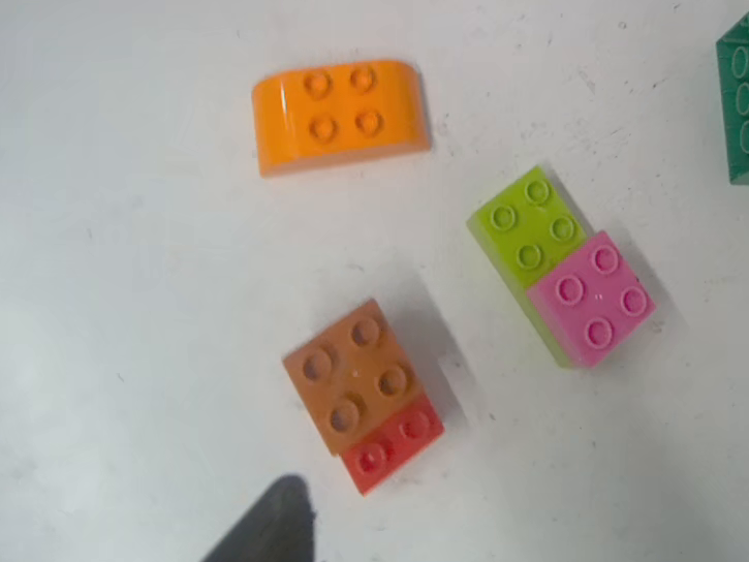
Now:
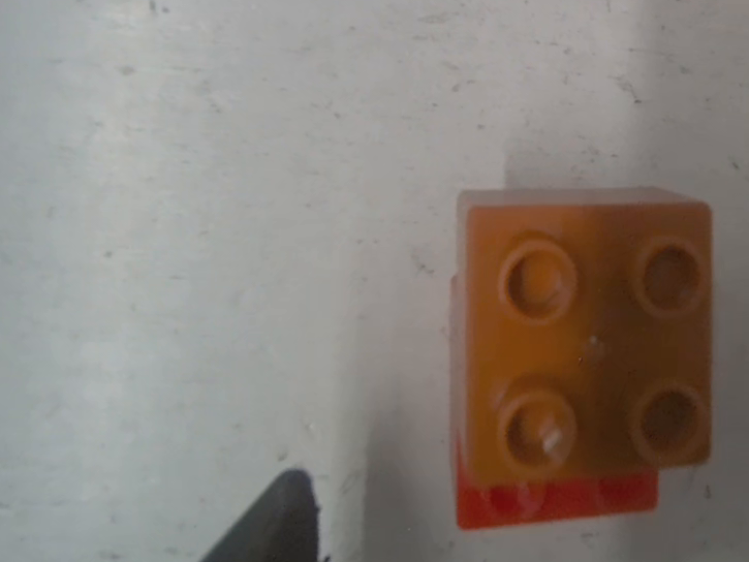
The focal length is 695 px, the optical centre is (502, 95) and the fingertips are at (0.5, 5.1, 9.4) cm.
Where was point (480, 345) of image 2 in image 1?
[314, 404]
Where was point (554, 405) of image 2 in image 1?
[354, 406]
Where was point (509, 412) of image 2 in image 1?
[330, 419]
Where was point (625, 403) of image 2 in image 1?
[370, 386]
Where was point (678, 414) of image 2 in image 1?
[393, 377]
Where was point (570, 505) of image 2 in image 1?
[401, 449]
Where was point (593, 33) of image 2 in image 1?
[325, 253]
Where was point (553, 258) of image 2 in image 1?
[317, 354]
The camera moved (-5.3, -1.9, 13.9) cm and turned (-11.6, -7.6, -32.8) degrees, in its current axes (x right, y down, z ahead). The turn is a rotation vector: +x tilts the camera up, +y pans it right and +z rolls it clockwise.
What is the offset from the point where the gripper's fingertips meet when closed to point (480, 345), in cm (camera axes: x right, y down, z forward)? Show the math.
Same point in image 1: (314, 404)
Lens distortion: small, but non-square pixels can throw off triangulation
Estimated depth ≈ 9.0 cm
Right of the camera ≈ -0.3 cm
Down from the camera ≈ 3.0 cm
From the fingertips = (right, down, depth) - fingertips = (-0.3, 3.0, 9.0) - (0.5, 5.1, 9.4) = (-0.8, -2.1, -0.4) cm
Between the fingers? no
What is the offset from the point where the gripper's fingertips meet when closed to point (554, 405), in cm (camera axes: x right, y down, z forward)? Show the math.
Same point in image 1: (354, 406)
Lens distortion: small
Without the rotation = (354, 406) rotated by (11.6, 7.6, 32.8) degrees = (354, 157)
Shift in y = 157 - 405 = -248 px
Pixels from centre = 157 - 95 = 62 px
Depth = (focal length * move down - pixels from centre * move ahead) / shift = (695 * (-1.9) - 62 * 13.9) / (-248) = (-1320.5 - 861.8) / (-248) = -2182.3 / (-248) = 8.8 cm
Right of the camera ≈ 0.6 cm
Down from the camera ≈ 3.6 cm
From the fingertips = (right, down, depth) - fingertips = (0.6, 3.6, 8.8) - (0.5, 5.1, 9.4) = (0.1, -1.5, -0.6) cm
Between the fingers? maybe
